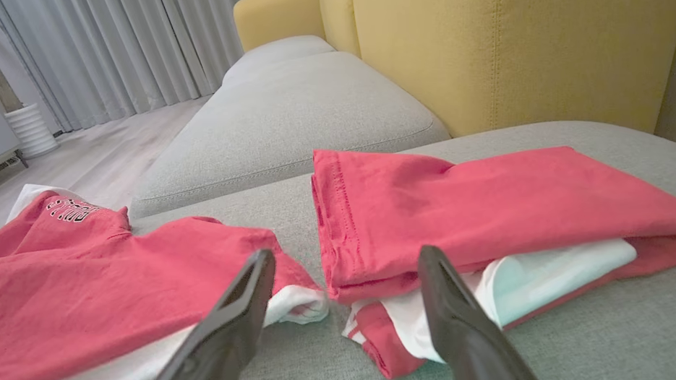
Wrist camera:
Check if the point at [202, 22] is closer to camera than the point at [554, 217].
no
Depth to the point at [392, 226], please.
~19.4 centimetres
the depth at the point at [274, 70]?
~119.6 centimetres
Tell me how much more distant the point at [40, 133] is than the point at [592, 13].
~227.8 centimetres
